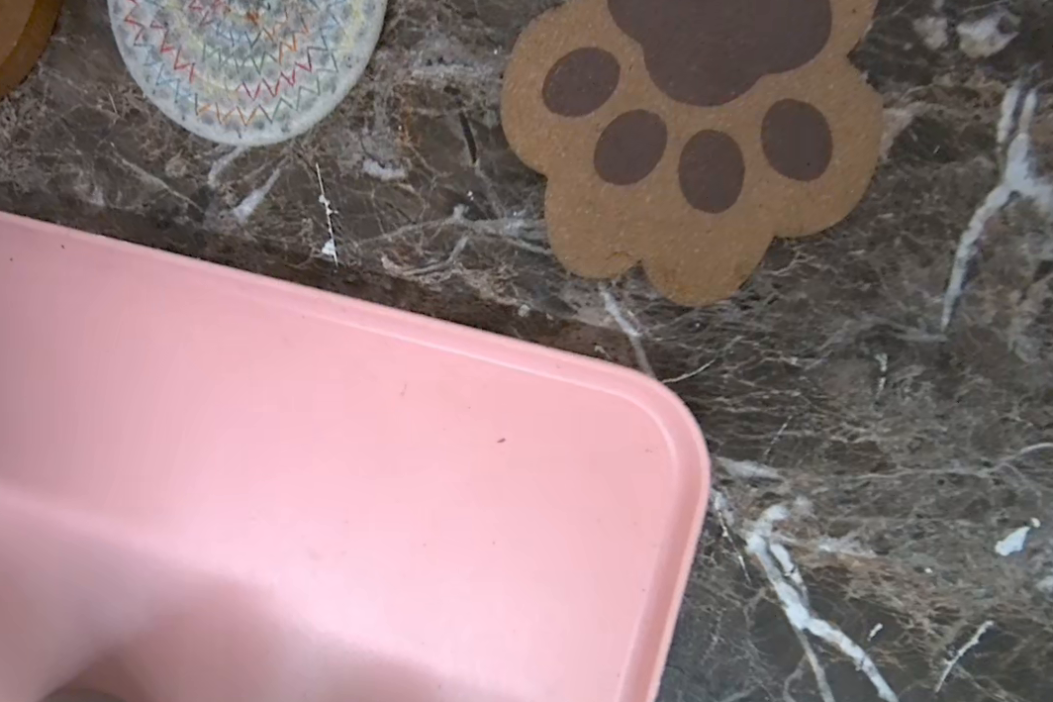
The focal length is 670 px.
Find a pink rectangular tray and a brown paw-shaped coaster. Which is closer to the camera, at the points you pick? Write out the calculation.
Pink rectangular tray: pixel (310, 517), depth ≈ 24.9 cm
Brown paw-shaped coaster: pixel (692, 113), depth ≈ 21.3 cm
Compare the depths: 21.3 < 24.9
Closer: brown paw-shaped coaster
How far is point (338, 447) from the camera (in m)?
0.24
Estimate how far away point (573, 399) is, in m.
0.23
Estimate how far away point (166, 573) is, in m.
0.26
